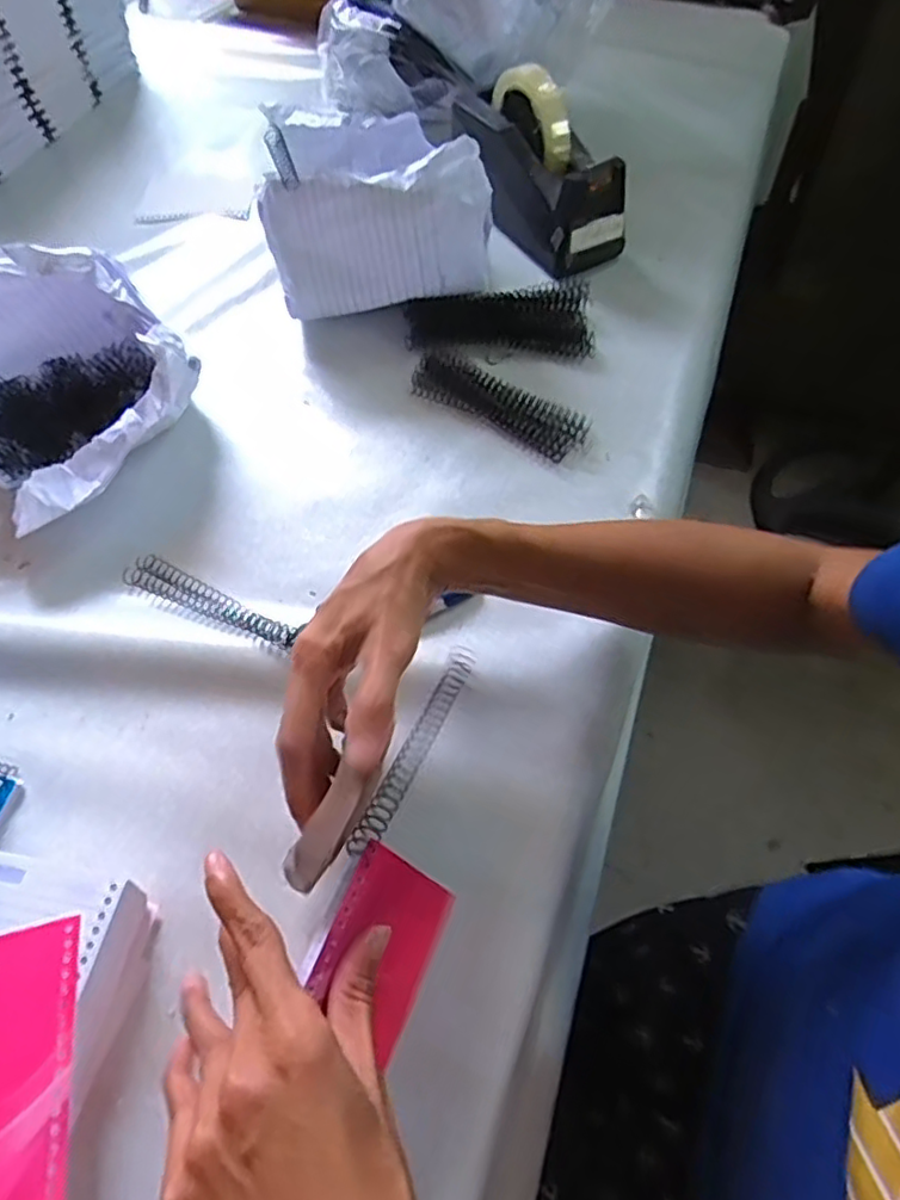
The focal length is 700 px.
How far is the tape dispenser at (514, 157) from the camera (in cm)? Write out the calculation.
Endpoints: (503, 75), (599, 267)
True span ≈ 20.0 cm
Span in pixels = sqrt((599 - 503)^2 + (267 - 75)^2) = 215 px
Distance from the camera = focal length * true span / span in pixels = 700 * 20.0 / 215 = 65.1 cm
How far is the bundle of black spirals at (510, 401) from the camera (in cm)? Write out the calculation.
Endpoints: (416, 364), (582, 447)
True span ≈ 14.8 cm
Span in pixels = sqrt((582 - 416)^2 + (447 - 364)^2) = 186 px
Distance from the camera = focal length * true span / span in pixels = 700 * 14.8 / 186 = 55.7 cm
